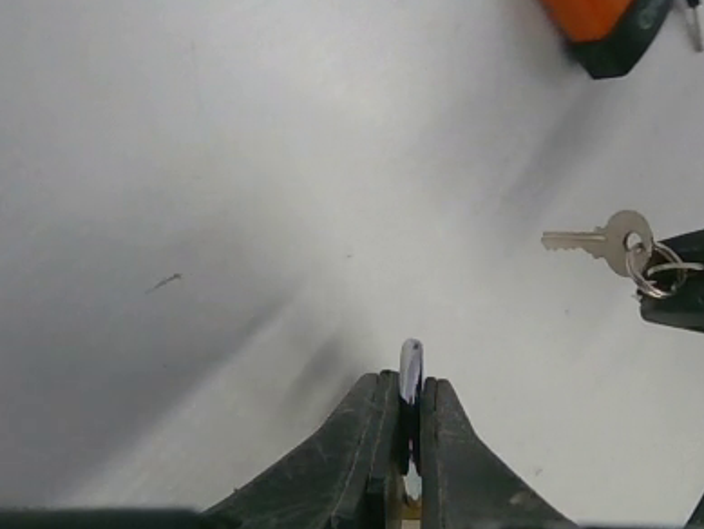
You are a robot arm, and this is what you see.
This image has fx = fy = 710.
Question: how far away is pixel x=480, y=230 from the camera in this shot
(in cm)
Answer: Seen from the camera, pixel x=480, y=230 lies at a depth of 22.5cm.

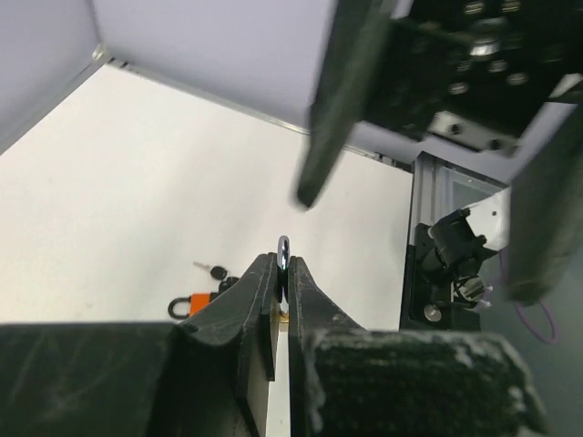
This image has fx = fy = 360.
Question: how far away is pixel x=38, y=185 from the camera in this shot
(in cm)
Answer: Seen from the camera, pixel x=38, y=185 lies at a depth of 56.1cm.

